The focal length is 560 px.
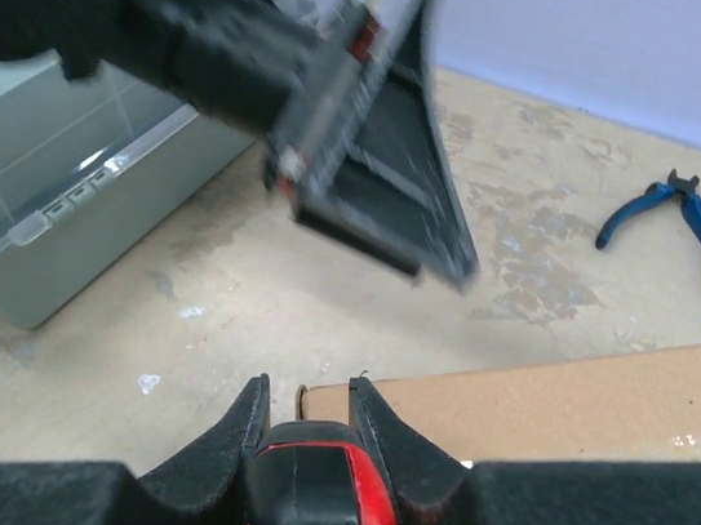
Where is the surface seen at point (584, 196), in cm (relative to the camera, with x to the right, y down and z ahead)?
(23.4, -6.6, 57.7)

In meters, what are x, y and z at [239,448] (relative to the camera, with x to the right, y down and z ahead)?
(-0.019, 0.032, 0.093)

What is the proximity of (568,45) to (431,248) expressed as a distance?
0.540 meters

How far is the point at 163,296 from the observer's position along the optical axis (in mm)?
472

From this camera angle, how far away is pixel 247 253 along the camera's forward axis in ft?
1.664

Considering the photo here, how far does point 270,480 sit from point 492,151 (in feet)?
1.900

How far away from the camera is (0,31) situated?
0.183 m

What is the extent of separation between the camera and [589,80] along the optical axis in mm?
678

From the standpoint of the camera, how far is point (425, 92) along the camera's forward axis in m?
0.226

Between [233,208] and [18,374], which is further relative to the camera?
[233,208]

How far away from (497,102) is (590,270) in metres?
0.256

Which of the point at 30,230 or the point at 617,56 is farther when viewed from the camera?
the point at 617,56

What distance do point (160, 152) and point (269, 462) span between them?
1.345 ft

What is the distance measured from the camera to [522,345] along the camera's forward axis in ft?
1.509

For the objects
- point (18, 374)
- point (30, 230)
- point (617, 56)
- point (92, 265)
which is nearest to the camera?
point (30, 230)

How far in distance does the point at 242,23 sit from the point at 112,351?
0.978ft

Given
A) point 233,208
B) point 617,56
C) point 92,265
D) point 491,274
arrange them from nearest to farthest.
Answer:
point 92,265 < point 491,274 < point 233,208 < point 617,56

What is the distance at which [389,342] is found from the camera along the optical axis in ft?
1.494

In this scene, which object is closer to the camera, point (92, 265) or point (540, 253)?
point (92, 265)

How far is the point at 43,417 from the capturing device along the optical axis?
0.397 m

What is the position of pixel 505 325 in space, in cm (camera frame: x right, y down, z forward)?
(12.8, 5.3, 47.2)

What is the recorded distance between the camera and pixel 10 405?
0.401 meters
